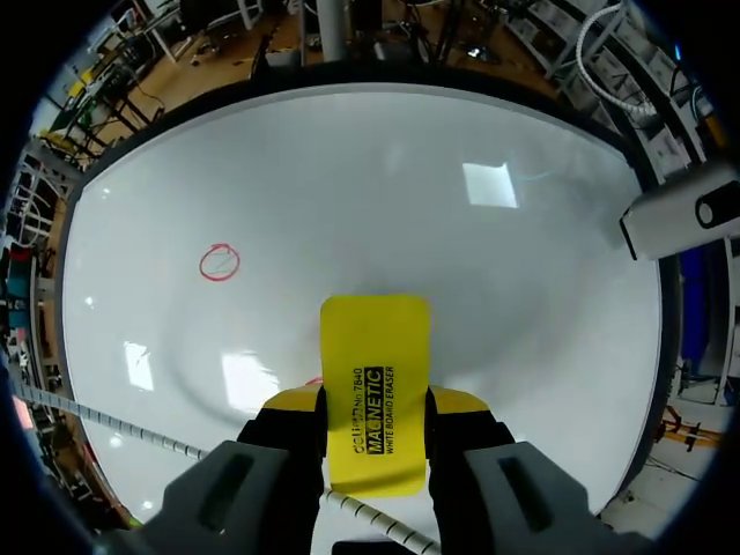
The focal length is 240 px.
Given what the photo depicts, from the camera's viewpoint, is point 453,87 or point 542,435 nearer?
point 542,435

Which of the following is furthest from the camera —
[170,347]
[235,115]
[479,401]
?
[235,115]

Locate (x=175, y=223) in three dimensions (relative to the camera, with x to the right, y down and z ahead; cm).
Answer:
(-15.9, -4.7, 14.1)

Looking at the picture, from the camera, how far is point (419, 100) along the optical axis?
160 mm

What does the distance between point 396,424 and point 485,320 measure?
3.44 inches

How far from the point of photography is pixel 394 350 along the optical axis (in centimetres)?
9.7

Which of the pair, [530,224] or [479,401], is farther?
[530,224]

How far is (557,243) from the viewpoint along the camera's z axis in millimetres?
151

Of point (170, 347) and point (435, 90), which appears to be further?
point (435, 90)

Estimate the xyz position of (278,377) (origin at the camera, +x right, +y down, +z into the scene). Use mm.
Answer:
(-60, 58, 133)

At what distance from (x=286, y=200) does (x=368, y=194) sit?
0.177 ft

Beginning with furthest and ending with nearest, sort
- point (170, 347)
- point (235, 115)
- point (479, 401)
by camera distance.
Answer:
point (235, 115)
point (170, 347)
point (479, 401)

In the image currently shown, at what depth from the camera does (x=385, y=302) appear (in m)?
0.101

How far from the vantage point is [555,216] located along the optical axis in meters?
0.153

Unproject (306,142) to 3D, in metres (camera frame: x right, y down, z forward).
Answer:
(-0.050, -0.102, 0.151)

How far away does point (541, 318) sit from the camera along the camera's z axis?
5.65 inches

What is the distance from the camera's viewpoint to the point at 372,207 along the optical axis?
14.7 cm

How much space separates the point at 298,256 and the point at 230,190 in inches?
3.07

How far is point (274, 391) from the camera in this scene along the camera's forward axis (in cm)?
13.2

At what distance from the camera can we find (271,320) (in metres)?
0.137

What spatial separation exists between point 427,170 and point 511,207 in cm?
6.7

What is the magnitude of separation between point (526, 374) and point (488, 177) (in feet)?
0.472

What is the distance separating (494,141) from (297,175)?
15.6cm
